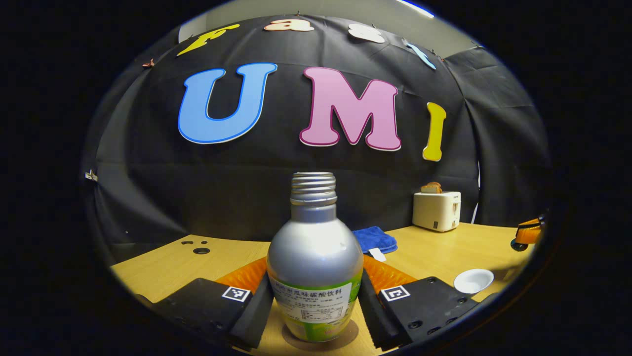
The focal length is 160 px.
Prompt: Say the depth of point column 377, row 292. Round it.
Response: Around 7 cm

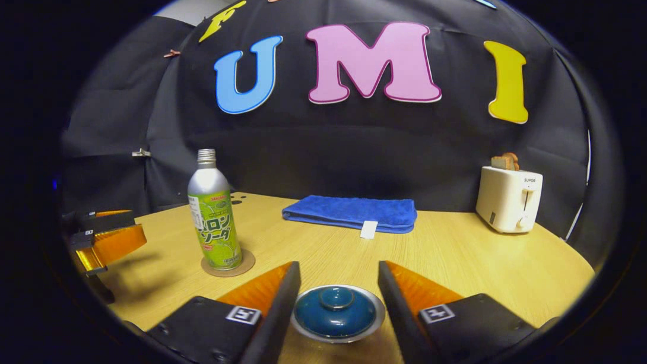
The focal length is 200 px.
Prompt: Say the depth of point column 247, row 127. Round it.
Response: Around 68 cm

